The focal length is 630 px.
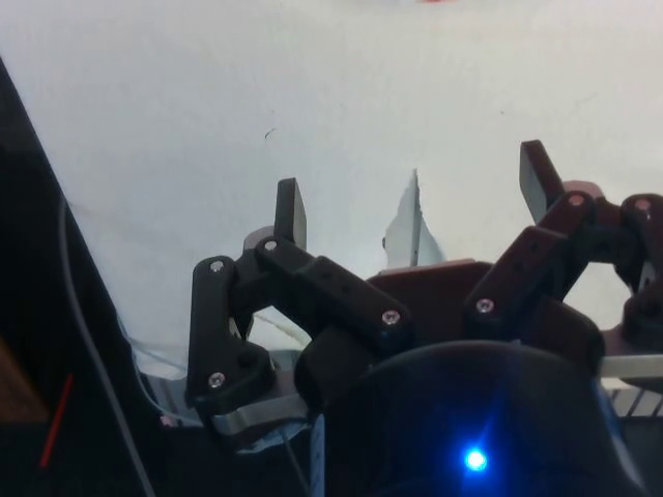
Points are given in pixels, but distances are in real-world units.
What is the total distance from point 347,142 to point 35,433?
0.809m

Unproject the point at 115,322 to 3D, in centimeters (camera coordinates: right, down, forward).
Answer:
(-29.3, 8.5, 85.3)

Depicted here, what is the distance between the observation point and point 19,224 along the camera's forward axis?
4.248ft

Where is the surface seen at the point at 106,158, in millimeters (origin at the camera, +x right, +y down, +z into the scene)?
(-231, -103, 644)

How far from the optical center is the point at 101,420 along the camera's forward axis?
1090 mm

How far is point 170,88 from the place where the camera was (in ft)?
1.925

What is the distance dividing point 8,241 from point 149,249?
0.695m

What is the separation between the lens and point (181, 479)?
104.3cm

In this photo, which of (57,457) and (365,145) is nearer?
(365,145)

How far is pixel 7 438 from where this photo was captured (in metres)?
1.085

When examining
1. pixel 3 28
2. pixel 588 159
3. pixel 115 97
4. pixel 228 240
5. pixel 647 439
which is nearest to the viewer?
pixel 3 28

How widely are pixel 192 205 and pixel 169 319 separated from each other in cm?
20.6

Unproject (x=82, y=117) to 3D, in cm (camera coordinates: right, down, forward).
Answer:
(-24.1, -13.7, 61.0)

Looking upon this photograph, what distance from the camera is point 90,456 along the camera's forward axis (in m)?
1.061

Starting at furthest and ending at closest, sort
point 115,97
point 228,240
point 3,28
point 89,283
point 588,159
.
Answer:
point 89,283
point 228,240
point 588,159
point 115,97
point 3,28

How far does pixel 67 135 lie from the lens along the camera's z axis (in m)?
0.624

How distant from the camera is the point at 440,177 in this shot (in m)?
0.662

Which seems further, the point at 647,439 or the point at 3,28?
the point at 647,439

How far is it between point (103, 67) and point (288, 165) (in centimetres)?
19.4

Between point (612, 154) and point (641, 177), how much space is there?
1.91 inches

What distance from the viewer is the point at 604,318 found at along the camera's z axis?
0.829 meters

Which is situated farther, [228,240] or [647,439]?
[647,439]

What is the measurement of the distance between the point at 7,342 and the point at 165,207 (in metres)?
0.652
